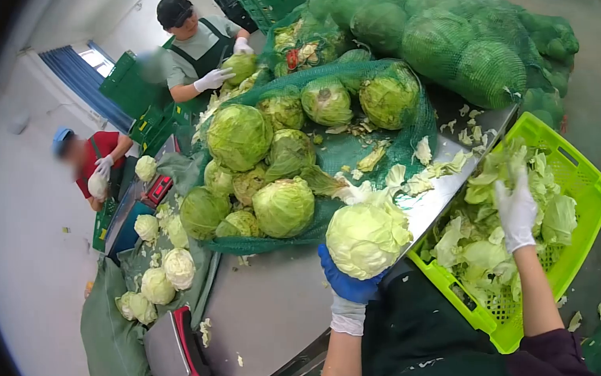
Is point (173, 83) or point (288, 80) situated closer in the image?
point (288, 80)

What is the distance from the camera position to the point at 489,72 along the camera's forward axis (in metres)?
0.304

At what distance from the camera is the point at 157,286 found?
27.85 inches

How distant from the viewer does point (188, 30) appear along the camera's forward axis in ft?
3.128

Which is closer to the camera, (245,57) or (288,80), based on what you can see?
(288,80)

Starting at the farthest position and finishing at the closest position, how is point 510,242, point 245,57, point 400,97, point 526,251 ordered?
point 245,57 → point 400,97 → point 510,242 → point 526,251

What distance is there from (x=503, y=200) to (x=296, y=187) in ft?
1.434

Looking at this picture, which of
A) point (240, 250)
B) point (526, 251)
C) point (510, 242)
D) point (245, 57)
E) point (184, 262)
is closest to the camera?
point (526, 251)

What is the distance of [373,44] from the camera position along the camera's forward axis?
60.3cm

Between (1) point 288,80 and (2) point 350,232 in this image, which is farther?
(1) point 288,80

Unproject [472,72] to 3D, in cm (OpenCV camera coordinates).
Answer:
(31.3, -22.7, 33.5)

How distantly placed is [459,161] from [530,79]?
0.385 meters

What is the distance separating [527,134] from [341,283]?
27.83 inches

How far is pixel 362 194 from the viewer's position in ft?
1.890

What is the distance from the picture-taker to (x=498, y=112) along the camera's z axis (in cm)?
47.0

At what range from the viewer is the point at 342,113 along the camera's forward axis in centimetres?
65.0

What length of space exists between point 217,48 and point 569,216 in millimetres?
1570

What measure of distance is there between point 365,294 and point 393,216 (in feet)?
0.511

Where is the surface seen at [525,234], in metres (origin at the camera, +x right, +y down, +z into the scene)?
(0.367, 0.078, 0.267)

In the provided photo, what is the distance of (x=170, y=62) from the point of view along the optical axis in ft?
3.591

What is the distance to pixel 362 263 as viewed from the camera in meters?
0.362

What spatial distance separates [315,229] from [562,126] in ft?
4.717

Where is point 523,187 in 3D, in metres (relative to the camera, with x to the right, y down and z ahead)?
(0.373, -0.003, 0.283)
